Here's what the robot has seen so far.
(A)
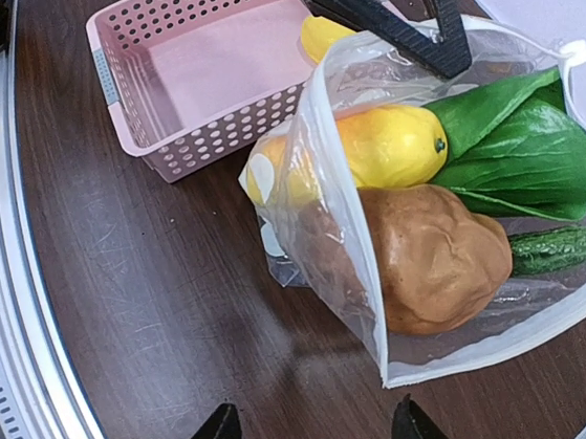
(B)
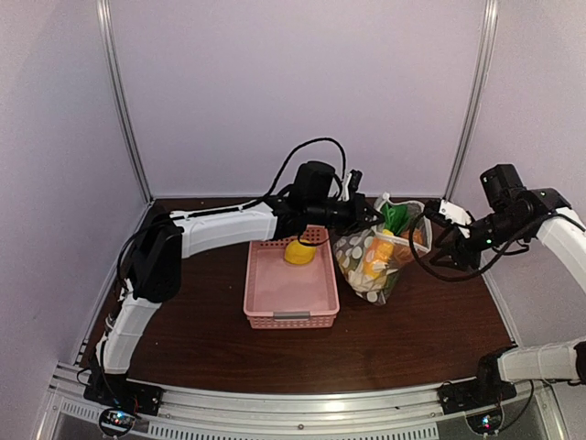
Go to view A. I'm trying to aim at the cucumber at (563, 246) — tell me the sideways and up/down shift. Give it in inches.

4.5 inches to the right, 1.0 inches up

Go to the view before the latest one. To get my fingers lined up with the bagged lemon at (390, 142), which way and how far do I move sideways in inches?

1.2 inches to the right

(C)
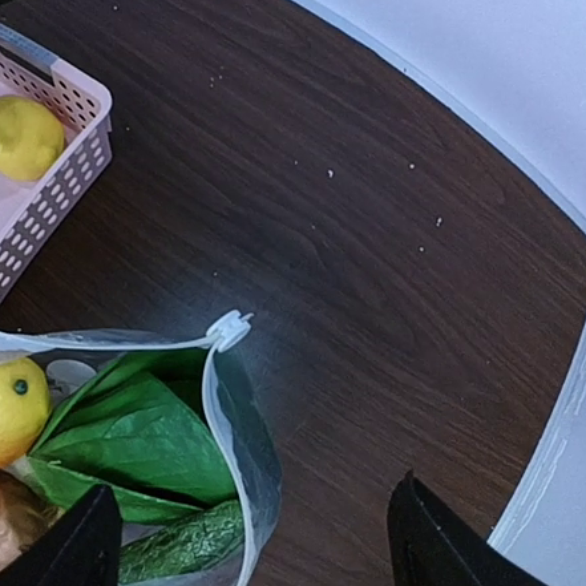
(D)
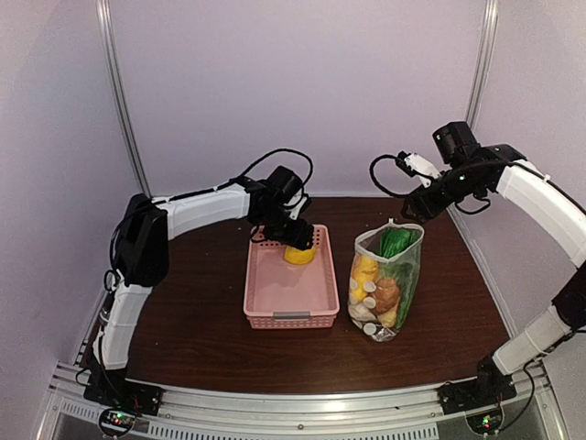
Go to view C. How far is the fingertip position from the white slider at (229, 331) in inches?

3.2 inches

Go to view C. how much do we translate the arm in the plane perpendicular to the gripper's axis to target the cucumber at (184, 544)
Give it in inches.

1.0 inches to the left, 2.7 inches down

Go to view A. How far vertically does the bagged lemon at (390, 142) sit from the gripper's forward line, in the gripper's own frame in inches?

2.5 inches up

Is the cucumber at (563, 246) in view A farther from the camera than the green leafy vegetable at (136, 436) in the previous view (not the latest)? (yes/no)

no

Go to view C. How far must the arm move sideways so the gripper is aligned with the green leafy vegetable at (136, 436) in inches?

1.8 inches to the left

